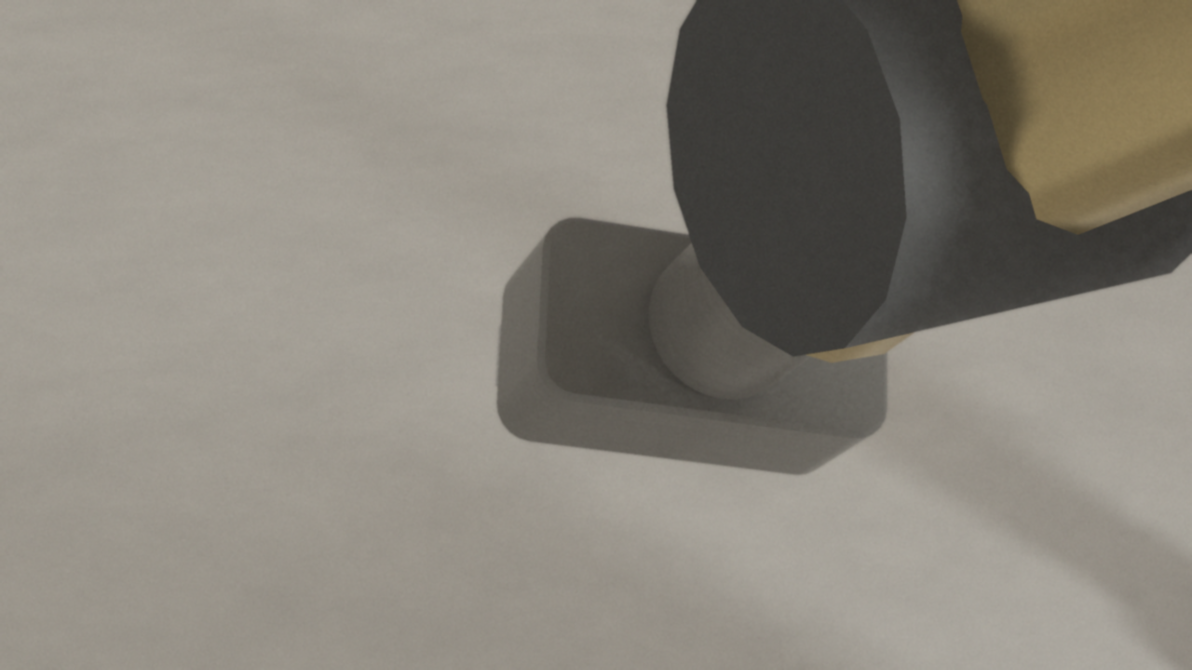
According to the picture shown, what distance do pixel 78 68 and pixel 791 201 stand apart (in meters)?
1.261

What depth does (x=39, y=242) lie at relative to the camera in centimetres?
127.0

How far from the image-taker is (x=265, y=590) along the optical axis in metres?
0.886

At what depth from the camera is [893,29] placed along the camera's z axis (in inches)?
16.77

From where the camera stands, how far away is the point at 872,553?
3.033 ft

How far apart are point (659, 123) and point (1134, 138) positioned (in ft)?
3.645

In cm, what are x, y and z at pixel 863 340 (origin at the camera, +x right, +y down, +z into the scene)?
(5.5, 0.1, 44.9)

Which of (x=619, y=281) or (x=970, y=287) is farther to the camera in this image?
(x=619, y=281)

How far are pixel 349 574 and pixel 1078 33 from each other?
0.548m

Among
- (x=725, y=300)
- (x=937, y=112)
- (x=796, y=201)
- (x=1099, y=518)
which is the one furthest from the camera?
(x=1099, y=518)

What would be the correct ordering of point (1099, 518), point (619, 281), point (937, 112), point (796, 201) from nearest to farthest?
point (937, 112) → point (796, 201) → point (619, 281) → point (1099, 518)

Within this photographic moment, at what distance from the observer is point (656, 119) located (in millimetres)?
1528

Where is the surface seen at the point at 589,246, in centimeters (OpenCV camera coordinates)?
(-0.2, -2.5, 60.6)

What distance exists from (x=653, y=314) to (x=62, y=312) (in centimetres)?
64.6

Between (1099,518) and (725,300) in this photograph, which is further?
(1099,518)

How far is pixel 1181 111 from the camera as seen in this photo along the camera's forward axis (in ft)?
1.332

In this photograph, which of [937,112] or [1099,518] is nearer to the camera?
[937,112]

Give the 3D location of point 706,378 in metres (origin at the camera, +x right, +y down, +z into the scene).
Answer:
(0.030, 0.012, 0.589)

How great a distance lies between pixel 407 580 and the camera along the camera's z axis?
896mm

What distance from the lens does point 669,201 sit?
1359mm

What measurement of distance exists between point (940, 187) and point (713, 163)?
0.067 meters

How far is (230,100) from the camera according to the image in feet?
5.107

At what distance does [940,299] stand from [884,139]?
0.040 meters
